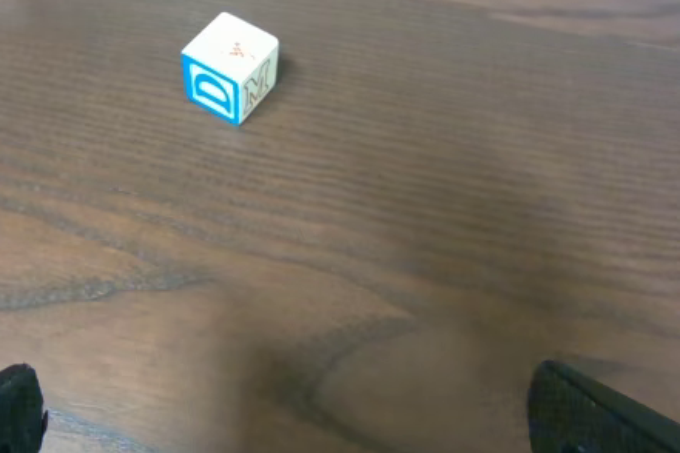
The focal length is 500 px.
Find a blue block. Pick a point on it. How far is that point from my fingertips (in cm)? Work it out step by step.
Where the fingertips would meet: pixel (276, 403), depth ≈ 9.5 cm
Blue block: pixel (233, 68), depth ≈ 20.4 cm
Forward = object depth - fingertip depth = 20.4 - 9.5 = 10.9 cm
Right of the fingertips ≈ -1.8 cm
Down from the fingertips ≈ -9.6 cm
Distance = √(forward² + right² + down²) = √(10.9² + (-1.8)² + (-9.6)²) = 14.6 cm
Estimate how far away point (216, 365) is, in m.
0.178
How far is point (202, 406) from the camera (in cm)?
17.1
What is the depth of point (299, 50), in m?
0.249
